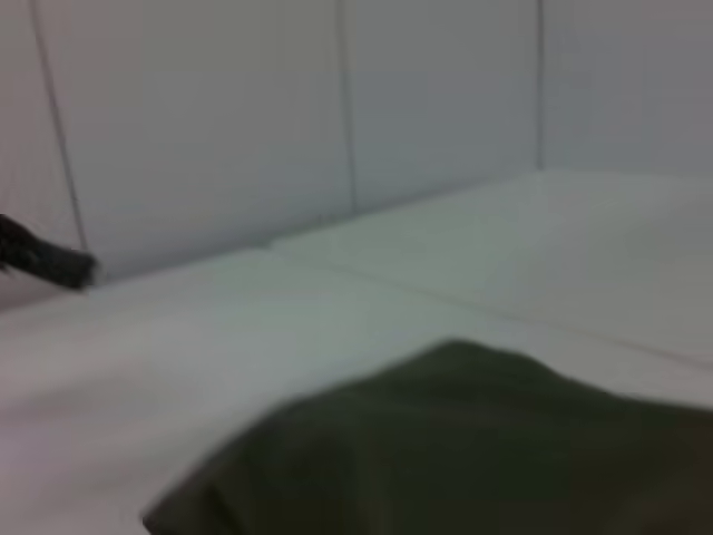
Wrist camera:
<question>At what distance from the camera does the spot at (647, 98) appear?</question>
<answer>The spot at (647, 98) sits about 41.6 inches away.</answer>
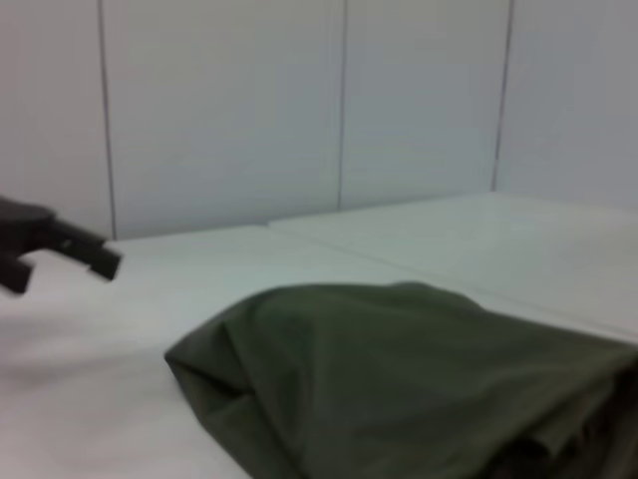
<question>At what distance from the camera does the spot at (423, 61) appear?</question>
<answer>The spot at (423, 61) sits about 44.3 inches away.</answer>
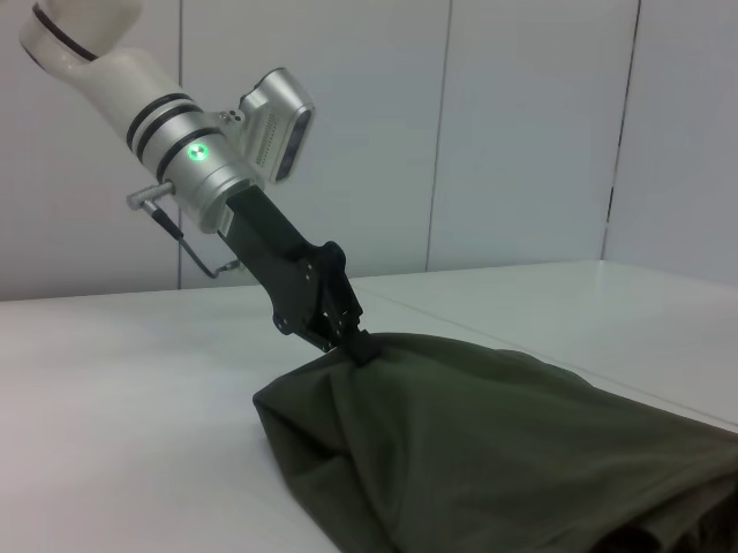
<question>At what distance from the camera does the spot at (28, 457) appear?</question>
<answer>The spot at (28, 457) sits about 16.1 inches away.</answer>
